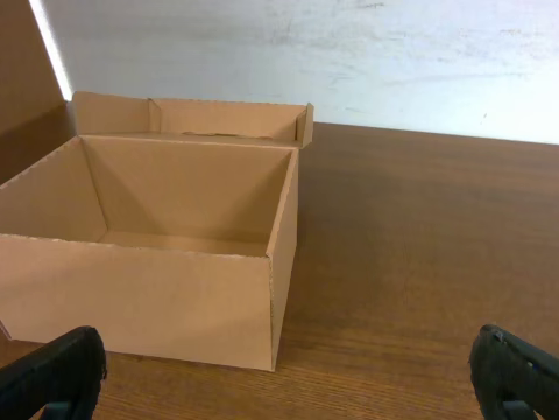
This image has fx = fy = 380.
Of the point at x=287, y=254 and the point at x=161, y=134, the one farther from the camera is the point at x=161, y=134.
The actual distance between the point at x=322, y=258 and the point at x=518, y=18 is close to 41.3 cm.
The distance between the camera and the point at x=322, y=258 comes out to 34.5 cm.
The picture puts the point at x=106, y=215 at a depth of 37.1 cm.
The range from the camera to the point at x=322, y=65 is 56.7 cm.
In this photo, of the point at x=518, y=18 and the point at x=353, y=231, the one closer to the camera is the point at x=353, y=231.
